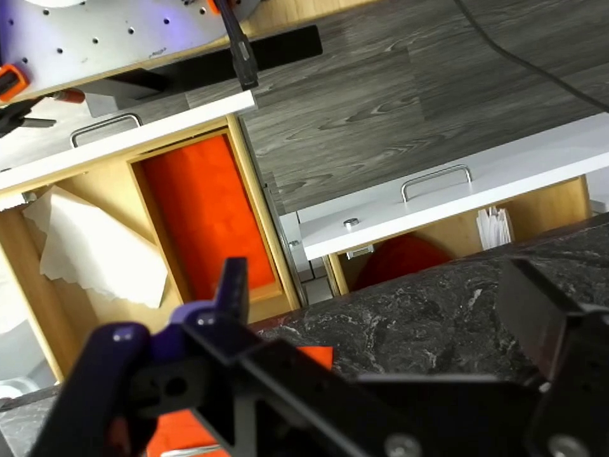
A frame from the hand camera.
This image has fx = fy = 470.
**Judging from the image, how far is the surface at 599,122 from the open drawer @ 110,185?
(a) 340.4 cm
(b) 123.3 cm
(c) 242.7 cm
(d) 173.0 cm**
(b)

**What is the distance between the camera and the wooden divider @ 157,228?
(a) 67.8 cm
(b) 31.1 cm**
(a)

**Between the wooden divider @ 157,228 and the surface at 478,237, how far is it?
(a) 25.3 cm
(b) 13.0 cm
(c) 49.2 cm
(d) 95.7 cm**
(c)

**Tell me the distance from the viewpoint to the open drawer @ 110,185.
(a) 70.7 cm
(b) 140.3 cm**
(a)

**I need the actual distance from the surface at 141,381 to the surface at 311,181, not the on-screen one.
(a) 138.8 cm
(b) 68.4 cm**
(a)

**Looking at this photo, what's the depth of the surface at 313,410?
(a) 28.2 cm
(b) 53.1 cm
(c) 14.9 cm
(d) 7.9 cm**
(d)

